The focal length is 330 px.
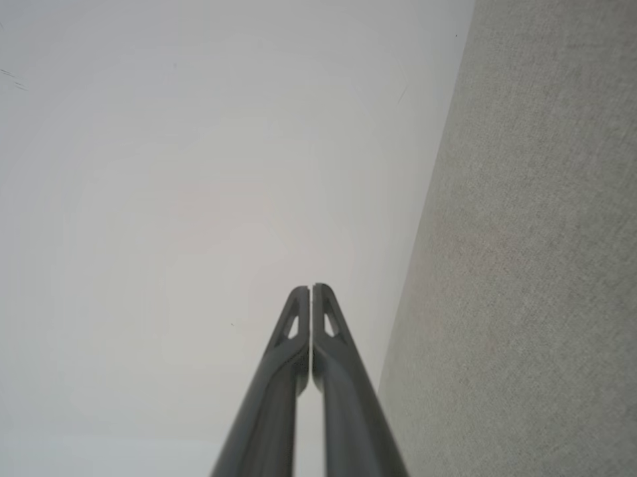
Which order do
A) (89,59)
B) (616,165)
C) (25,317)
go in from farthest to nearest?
1. (25,317)
2. (89,59)
3. (616,165)

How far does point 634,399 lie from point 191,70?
543 mm

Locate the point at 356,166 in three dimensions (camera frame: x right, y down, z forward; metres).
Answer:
(0.061, -0.117, 0.538)

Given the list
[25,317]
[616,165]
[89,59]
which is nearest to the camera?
[616,165]

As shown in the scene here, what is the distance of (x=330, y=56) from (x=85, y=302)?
60.2 centimetres

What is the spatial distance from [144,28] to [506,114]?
0.462 metres

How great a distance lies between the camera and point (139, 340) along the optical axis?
2.078ft

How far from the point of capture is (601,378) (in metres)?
0.155

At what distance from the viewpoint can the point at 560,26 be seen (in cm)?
18.9

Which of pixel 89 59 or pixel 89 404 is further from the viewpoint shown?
pixel 89 404

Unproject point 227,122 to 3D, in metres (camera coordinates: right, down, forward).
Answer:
(-0.137, -0.175, 0.488)

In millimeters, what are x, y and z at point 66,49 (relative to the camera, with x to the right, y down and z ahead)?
(-349, -263, 428)

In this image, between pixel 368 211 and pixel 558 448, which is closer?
pixel 558 448

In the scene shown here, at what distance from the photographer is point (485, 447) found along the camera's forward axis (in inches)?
9.61

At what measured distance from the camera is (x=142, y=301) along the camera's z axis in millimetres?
599

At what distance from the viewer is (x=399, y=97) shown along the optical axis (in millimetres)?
505

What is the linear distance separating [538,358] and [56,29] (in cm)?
64.1

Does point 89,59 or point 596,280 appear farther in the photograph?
point 89,59

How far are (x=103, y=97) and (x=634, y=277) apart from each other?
0.592 m

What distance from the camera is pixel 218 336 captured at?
2.106 feet

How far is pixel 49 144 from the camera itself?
47.6 centimetres

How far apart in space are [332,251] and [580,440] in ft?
1.463

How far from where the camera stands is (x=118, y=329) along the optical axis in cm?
61.9
